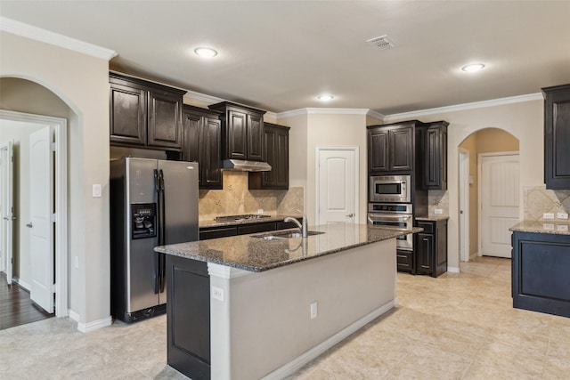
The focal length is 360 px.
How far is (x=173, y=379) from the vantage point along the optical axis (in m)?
2.46

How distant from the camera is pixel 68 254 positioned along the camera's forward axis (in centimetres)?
377

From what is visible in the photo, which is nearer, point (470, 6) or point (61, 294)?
point (470, 6)

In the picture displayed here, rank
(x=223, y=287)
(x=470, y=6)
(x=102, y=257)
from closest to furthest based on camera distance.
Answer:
(x=223, y=287) → (x=470, y=6) → (x=102, y=257)

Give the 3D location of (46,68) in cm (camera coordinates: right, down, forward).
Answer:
(-204, -104, 305)

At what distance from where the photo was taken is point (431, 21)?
2838mm

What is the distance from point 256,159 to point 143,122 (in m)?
1.89

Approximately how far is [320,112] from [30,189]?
417cm

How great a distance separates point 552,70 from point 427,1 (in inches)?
97.6

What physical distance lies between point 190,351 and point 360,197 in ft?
13.3

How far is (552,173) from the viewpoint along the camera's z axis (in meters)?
4.16

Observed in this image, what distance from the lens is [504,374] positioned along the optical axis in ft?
8.35

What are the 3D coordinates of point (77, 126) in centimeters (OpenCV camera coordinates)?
(-207, -63, 355)

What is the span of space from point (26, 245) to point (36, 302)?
0.98 m

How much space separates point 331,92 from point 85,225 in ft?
11.2

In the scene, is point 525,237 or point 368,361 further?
point 525,237

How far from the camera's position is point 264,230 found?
5055 millimetres

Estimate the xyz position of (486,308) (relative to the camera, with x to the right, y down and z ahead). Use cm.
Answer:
(224, 131, 396)

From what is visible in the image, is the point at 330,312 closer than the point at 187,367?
No

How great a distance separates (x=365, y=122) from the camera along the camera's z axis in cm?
598

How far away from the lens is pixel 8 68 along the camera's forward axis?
2832 millimetres

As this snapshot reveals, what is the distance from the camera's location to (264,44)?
3273mm

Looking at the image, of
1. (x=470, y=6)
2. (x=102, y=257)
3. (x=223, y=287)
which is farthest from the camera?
(x=102, y=257)
